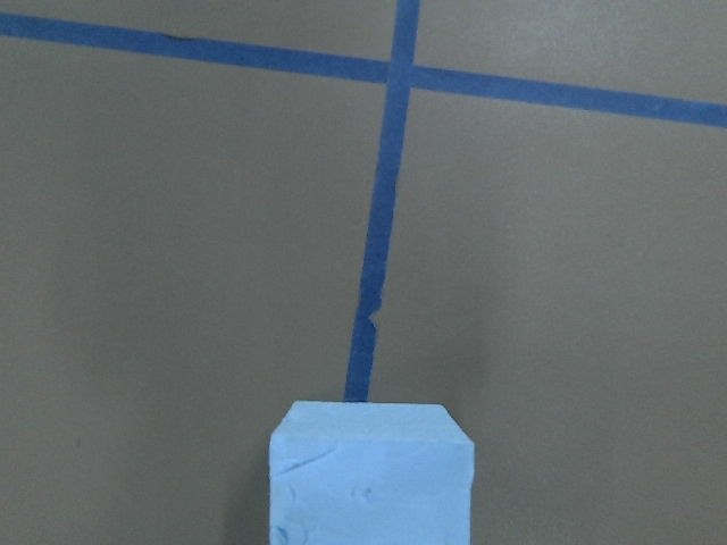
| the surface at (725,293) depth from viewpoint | 0.215 m. |
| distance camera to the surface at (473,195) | 0.217 m. |
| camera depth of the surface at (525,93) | 0.220 m. |
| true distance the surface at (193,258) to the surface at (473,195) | 0.118 m. |
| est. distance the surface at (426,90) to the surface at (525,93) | 0.042 m. |
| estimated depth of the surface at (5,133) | 0.218 m. |
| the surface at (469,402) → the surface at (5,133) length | 0.222 m. |
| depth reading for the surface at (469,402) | 0.211 m. |
